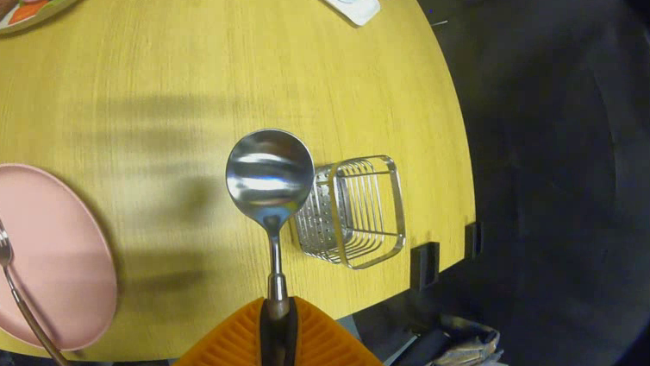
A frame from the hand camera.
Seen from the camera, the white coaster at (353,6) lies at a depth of 42.2 centimeters.
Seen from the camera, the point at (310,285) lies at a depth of 31.9 centimeters.
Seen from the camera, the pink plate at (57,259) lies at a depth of 16.2 centimeters.
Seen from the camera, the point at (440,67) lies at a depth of 57.0 centimeters.
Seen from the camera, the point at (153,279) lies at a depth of 22.3 centimeters.
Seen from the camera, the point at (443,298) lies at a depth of 111.7 centimeters.
